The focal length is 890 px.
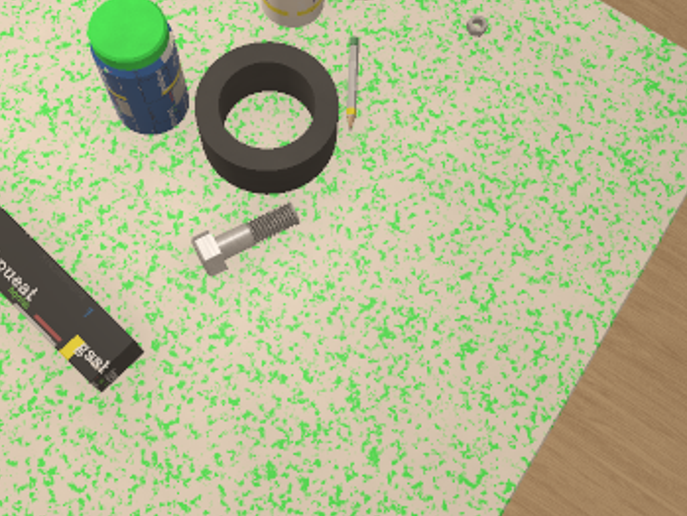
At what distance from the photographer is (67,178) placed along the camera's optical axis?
0.72m

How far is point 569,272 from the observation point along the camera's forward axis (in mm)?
711

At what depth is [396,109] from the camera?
750 millimetres

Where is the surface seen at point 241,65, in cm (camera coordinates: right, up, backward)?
(-8.1, 15.3, -70.3)

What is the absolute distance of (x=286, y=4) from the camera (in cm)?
73.9

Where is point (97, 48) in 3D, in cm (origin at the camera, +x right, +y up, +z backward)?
(-17.3, 14.8, -62.4)

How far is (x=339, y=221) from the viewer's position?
71.7cm

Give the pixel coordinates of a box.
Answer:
[26, 274]

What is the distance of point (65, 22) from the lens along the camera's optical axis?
2.504ft

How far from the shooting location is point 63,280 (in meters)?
0.65

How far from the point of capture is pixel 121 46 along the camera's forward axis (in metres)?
0.62
